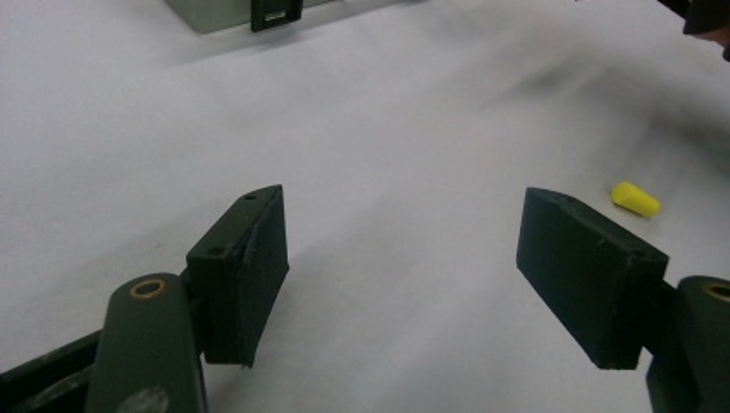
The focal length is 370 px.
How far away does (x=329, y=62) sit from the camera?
18.6cm

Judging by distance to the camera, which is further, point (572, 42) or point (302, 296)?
point (572, 42)

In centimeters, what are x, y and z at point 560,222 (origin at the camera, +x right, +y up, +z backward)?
(4.1, -0.4, -7.6)

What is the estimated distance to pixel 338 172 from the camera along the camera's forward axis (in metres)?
0.152

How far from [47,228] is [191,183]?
0.136ft

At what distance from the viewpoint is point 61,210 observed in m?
0.111

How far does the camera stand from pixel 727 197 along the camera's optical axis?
0.243 meters

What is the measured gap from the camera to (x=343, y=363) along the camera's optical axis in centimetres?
11.5

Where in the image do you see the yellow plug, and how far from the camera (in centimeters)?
(634, 200), 19.5 centimeters

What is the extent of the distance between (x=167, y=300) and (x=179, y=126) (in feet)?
0.315

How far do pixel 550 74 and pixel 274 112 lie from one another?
200 millimetres

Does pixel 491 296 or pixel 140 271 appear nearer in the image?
pixel 140 271

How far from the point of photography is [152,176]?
126 millimetres

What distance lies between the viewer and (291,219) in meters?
0.135

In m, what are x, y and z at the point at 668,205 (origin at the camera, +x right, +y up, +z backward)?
(0.180, 0.000, -0.218)

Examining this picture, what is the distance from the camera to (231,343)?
2.75 inches

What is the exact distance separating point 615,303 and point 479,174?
122 mm

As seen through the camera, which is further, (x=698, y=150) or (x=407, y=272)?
(x=698, y=150)
